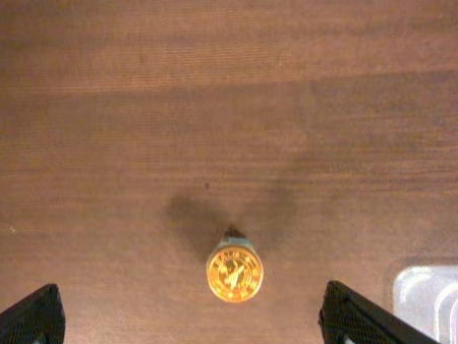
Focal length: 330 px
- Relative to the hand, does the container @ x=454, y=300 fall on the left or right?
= right
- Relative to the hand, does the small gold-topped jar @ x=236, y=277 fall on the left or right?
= right
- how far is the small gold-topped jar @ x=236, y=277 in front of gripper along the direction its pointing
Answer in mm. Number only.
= 108
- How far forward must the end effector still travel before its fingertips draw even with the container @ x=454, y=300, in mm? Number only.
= 122
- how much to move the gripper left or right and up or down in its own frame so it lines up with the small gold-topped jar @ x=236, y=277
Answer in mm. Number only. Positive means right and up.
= 29, -88
